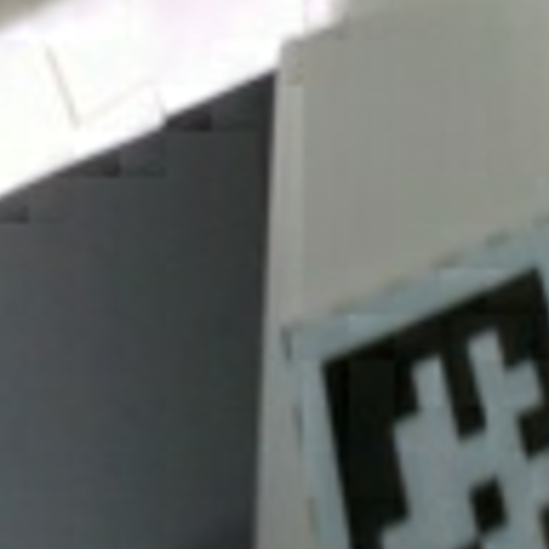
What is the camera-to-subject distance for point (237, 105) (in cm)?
21.6

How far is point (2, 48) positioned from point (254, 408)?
0.366 ft

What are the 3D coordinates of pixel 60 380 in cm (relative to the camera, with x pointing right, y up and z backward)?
(-5.7, -1.6, -25.4)

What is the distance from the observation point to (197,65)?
17.2 cm

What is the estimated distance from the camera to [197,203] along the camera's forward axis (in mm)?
229

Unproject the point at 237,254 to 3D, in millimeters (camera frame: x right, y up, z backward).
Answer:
(-9, 3, -237)

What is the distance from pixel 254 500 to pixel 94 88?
0.13 m

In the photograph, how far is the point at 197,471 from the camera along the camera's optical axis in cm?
27.4

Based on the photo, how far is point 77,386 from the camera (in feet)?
0.84

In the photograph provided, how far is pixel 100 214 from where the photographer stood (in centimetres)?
23.0

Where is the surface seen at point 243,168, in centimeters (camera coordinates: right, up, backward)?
(-0.8, 1.5, -22.5)

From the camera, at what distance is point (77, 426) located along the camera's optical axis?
262 mm

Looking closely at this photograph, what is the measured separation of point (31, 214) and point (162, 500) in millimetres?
72

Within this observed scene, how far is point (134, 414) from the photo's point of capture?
10.31 inches

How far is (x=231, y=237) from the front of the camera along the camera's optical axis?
9.22 inches
